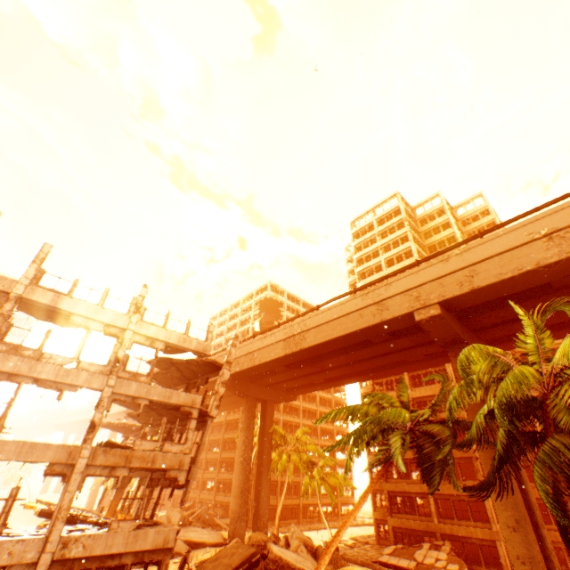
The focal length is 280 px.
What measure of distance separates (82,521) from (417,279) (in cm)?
2329

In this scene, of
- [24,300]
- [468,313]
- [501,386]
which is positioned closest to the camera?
[501,386]

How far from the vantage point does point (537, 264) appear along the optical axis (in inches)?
589

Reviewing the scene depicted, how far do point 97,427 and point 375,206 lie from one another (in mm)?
50343

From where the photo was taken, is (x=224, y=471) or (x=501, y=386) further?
(x=224, y=471)

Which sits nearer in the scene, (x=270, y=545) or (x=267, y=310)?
(x=270, y=545)

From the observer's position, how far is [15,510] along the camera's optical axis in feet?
173

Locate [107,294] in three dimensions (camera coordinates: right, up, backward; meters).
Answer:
(-9.77, -0.51, -15.67)

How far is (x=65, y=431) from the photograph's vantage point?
2869 inches

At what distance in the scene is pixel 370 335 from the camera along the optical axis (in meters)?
22.5

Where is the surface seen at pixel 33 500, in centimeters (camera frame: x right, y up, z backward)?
(-5559, -4752, -6297)

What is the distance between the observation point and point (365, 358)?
89.7ft

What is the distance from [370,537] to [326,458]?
17.8 metres

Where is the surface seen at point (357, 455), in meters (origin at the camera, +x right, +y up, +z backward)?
(3.63, -8.53, -14.25)

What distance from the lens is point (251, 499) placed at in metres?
41.4

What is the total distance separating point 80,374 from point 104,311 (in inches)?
130

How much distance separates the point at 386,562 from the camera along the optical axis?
82.4 feet

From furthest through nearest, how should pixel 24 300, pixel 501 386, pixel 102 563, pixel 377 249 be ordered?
pixel 377 249, pixel 24 300, pixel 102 563, pixel 501 386

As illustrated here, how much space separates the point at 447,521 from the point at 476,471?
539 cm

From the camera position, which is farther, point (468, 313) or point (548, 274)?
point (468, 313)

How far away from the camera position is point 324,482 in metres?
29.2

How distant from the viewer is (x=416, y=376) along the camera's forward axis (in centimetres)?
3706

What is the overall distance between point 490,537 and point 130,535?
2877 cm
